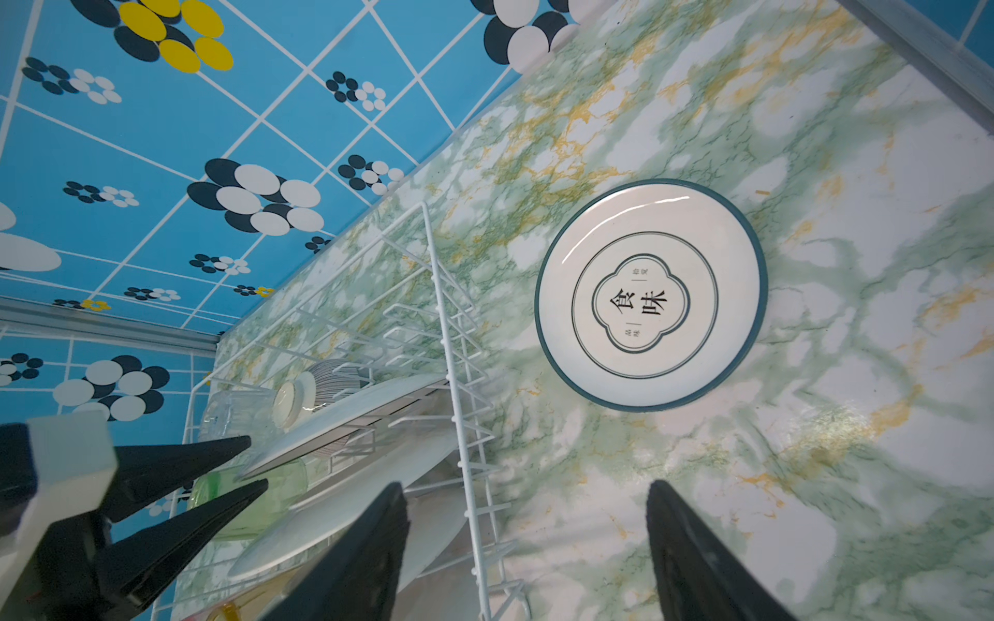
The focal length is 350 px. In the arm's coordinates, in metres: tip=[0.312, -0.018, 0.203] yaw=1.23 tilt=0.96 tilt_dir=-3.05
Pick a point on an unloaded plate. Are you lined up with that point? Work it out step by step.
Unloaded plate: pixel (649, 295)
Going straight down, the gripper lands at: (659, 464)
Offset right in the image ≈ 0.012 m (measured parallel to the ground, though from here the point appears left of the landing spot)
Offset up in the image ≈ 0.117 m
Image right, in the arm's axes = (cos(yaw), sin(yaw)) = (cos(1.23), sin(1.23)) = (0.334, 0.942)
Image up, in the arm's axes = (-sin(yaw), cos(yaw)) = (-0.942, 0.334)
Move = offset right * image right + offset up * image up = 0.012 * (0.334, 0.942) + 0.117 * (-0.942, 0.334) = (-0.106, 0.050) m
New position = tip + move = (0.312, -0.018) + (-0.106, 0.050) = (0.206, 0.032) m
Distance to move = sqrt((-0.106)^2 + 0.050^2) = 0.117 m
Lined up (within 0.02 m)? 0.117 >= 0.02, so no
